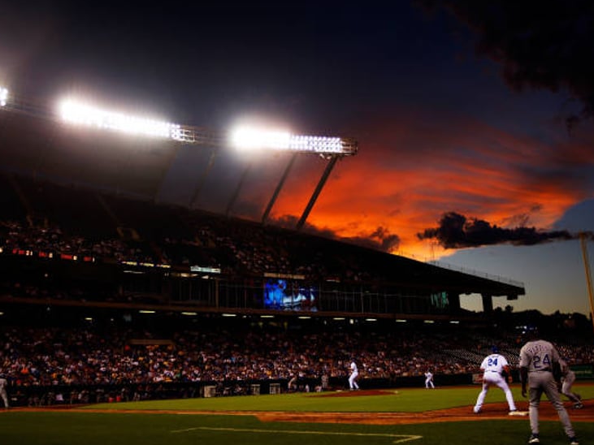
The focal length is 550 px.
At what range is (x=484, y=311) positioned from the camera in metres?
54.6

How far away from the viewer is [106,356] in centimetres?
3209

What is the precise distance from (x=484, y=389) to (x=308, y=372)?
2402 cm

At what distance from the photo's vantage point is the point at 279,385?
109 ft

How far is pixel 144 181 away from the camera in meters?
45.8

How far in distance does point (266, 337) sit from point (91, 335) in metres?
13.0

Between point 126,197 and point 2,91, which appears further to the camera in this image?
point 126,197

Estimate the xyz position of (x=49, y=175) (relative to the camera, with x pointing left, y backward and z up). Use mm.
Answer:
(19504, -43706, 3685)

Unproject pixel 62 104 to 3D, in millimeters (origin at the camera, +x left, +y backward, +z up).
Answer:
(15022, -35417, 7560)

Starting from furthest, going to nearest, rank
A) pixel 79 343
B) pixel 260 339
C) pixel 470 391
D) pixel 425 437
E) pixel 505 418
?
pixel 260 339
pixel 79 343
pixel 470 391
pixel 505 418
pixel 425 437

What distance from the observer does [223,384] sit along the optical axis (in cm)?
3212

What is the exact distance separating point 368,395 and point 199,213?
28.1 metres

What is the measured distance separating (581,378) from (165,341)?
2650cm

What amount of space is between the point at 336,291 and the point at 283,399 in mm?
20224

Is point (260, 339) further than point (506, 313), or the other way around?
point (506, 313)

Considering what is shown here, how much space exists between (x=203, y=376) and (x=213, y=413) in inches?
631

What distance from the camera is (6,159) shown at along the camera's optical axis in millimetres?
41529

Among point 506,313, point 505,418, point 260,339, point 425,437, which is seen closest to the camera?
point 425,437

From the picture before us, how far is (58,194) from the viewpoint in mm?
42573

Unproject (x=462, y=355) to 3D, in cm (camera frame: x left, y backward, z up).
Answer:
(-1357, -4514, -1088)

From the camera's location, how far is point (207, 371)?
33437mm

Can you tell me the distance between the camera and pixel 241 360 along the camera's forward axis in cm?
3624

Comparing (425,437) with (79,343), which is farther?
(79,343)
